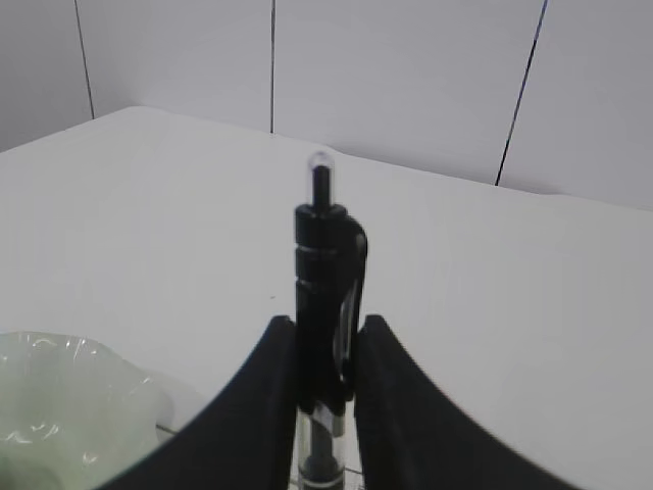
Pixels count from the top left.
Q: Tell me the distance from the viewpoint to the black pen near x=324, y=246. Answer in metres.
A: 0.103
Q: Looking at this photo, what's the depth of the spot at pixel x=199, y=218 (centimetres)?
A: 62.8
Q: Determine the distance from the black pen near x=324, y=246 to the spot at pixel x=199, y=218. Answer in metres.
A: 0.549
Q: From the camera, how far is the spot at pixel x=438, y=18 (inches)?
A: 28.7
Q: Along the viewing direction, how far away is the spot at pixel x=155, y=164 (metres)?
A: 0.760
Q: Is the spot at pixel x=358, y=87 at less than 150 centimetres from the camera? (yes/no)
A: Yes.
